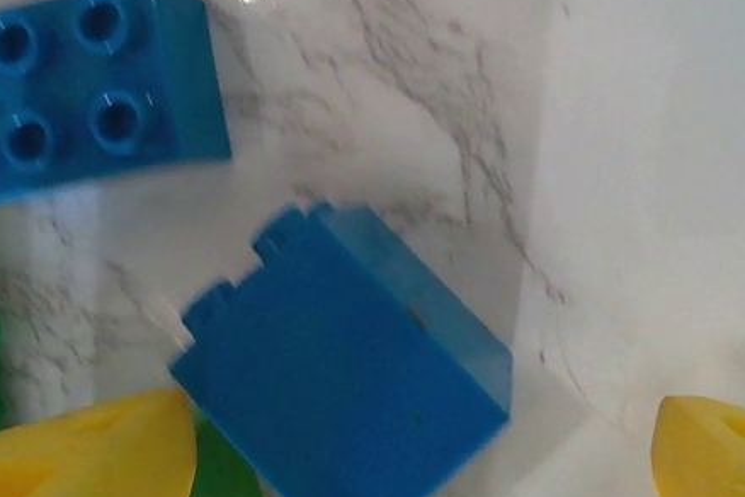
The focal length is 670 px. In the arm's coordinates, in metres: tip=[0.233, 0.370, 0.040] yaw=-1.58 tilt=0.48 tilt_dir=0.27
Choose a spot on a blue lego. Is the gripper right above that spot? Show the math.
Blue lego: pixel (349, 377)
Where the gripper would land: (424, 429)
Offset right in the image ≈ -0.009 m
Offset up in the image ≈ 0.008 m
Image right, in the arm's axes = (cos(yaw), sin(yaw)) = (cos(-1.58), sin(-1.58)) = (-0.009, -1.000)
Image up, in the arm's axes = (-sin(yaw), cos(yaw)) = (1.000, -0.009)
Move = offset right × image right + offset up × image up = -0.009 × (-0.009, -1.000) + 0.008 × (1.000, -0.009) = (0.008, 0.009) m
Goal = tip + move = (0.233, 0.370) + (0.008, 0.009) = (0.241, 0.379) m
Distance to move = √(0.008² + 0.009²) = 0.012 m
Lined up (within 0.02 m)? 0.012 < 0.02, so yes
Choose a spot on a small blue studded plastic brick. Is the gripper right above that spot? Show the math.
Small blue studded plastic brick: pixel (89, 84)
Where the gripper would land: (424, 429)
Offset right in the image ≈ -0.055 m
Offset up in the image ≈ 0.050 m
Image right, in the arm's axes = (cos(yaw), sin(yaw)) = (cos(-1.58), sin(-1.58)) = (-0.009, -1.000)
Image up, in the arm's axes = (-sin(yaw), cos(yaw)) = (1.000, -0.009)
Move = offset right × image right + offset up × image up = -0.055 × (-0.009, -1.000) + 0.050 × (1.000, -0.009) = (0.050, 0.055) m
Goal = tip + move = (0.233, 0.370) + (0.050, 0.055) = (0.283, 0.425) m
Distance to move = √(0.050² + 0.055²) = 0.074 m
Lined up (within 0.02 m)? 0.074 ≥ 0.02, so no
